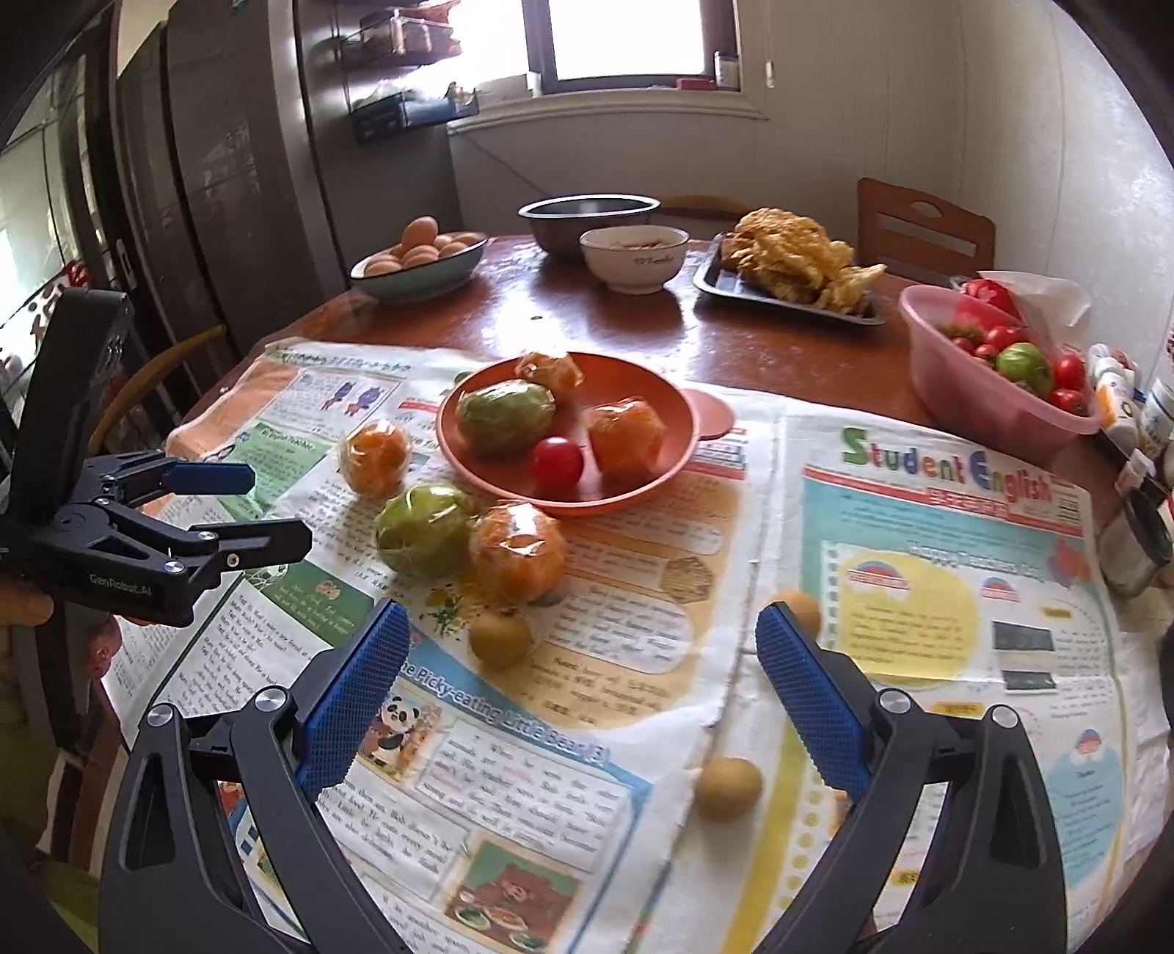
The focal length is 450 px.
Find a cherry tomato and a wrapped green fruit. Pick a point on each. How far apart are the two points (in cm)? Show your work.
Cherry tomato: pixel (557, 461), depth ~ 22.5 cm
Wrapped green fruit: pixel (507, 418), depth ~ 23.8 cm
Difference across the image ~ 3.7 cm
Depth difference = 23.8 - 22.5 = 1.3 cm
Total distance = sqrt(difference across the image**2 + depth difference**2) = sqrt(3.7**2 + 1.3**2) = 3.9 cm
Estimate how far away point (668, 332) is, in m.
0.374
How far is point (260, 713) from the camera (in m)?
0.060
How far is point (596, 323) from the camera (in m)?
0.395
